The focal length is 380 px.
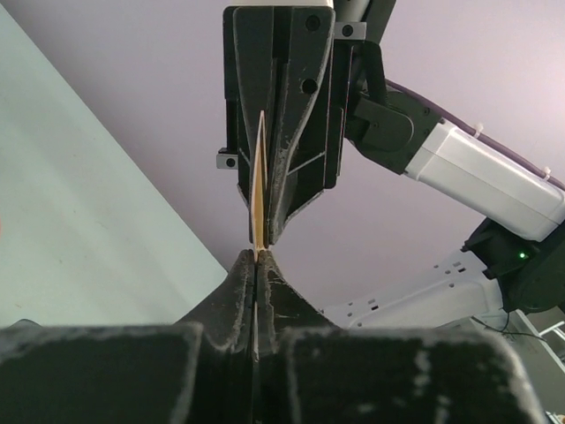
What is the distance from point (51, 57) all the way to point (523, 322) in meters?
1.136

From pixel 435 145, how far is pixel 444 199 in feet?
1.434

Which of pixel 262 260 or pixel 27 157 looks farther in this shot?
pixel 27 157

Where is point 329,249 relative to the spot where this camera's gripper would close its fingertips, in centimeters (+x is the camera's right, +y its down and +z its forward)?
(10.3, 5.6, 61.3)

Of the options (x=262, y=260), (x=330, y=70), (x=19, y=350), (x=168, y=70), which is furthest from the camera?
(x=168, y=70)

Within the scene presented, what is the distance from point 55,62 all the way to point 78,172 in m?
0.326

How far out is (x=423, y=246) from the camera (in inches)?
29.37

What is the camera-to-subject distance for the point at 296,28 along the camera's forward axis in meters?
0.189

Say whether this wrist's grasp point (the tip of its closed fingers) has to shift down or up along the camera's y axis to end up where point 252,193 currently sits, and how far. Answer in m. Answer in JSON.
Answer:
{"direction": "up", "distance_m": 0.026}

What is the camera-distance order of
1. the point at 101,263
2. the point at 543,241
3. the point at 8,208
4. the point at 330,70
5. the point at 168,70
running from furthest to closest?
the point at 168,70
the point at 101,263
the point at 543,241
the point at 8,208
the point at 330,70

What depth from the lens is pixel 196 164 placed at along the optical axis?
72.5 centimetres

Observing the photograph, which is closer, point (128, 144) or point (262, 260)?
point (262, 260)

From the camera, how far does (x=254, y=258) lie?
0.134m

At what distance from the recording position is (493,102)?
0.638m

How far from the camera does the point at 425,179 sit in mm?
337

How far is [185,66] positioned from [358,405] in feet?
2.386

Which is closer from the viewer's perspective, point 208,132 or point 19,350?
point 19,350

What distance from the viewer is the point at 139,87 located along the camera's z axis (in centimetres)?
68.8

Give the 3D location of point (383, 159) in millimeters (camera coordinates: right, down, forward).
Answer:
(82, -43, 314)

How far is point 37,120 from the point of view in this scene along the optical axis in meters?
0.492

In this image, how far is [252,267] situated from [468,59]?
0.642 metres

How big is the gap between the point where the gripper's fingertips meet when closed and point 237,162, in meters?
0.103

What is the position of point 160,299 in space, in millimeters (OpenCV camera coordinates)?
(-159, 114, 481)

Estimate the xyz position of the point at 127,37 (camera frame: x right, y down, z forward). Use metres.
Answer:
(-0.280, -0.314, 0.665)

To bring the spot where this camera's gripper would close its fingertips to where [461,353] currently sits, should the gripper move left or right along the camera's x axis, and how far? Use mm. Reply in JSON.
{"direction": "right", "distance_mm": 26}

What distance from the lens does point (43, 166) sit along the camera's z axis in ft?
1.462

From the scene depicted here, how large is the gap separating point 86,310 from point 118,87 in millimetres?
474
